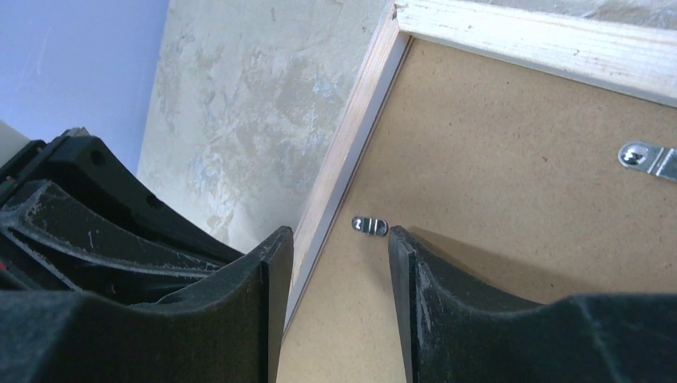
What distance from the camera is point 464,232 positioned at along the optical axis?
0.452 ft

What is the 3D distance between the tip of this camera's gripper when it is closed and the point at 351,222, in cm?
2.8

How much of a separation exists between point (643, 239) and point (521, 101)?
58 millimetres

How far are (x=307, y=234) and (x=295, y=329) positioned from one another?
5.8 cm

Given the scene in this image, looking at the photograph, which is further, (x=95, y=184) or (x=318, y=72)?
(x=318, y=72)

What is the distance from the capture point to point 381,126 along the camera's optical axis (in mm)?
166

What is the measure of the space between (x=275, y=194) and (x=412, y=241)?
0.14 m

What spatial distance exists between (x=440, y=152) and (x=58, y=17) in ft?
1.71

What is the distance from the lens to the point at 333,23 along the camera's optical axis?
0.21m

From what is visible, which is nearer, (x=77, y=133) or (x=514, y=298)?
(x=514, y=298)

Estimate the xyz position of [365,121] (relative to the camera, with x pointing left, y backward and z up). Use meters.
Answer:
(-0.010, -0.168, 0.037)

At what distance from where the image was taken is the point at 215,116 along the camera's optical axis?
322 mm

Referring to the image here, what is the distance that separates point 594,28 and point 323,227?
0.15 m

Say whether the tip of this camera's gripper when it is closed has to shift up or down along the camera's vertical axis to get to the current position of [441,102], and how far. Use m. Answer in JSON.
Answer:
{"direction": "up", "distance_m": 0.055}

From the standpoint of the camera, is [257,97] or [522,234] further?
[257,97]

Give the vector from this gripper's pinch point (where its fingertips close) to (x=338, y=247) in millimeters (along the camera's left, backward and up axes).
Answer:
(2, -37, -12)

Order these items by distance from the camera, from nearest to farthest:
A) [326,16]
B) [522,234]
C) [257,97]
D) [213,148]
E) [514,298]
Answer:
[514,298] → [522,234] → [326,16] → [257,97] → [213,148]

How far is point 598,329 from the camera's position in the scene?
0.107ft

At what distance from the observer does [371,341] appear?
0.551ft

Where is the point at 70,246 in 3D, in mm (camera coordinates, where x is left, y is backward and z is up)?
(107, -134, -19)

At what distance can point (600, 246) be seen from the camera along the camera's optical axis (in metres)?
0.11

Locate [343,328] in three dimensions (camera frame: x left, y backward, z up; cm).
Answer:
(0.1, -18.2, -6.9)

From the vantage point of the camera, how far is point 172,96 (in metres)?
0.42

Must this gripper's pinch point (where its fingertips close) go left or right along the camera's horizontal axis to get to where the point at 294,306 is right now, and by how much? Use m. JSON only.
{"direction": "left", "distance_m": 0.028}

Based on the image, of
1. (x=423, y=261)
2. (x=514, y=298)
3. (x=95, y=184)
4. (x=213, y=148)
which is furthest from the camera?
(x=213, y=148)

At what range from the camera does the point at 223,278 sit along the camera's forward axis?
8.9 cm

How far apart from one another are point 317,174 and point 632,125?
15.0cm
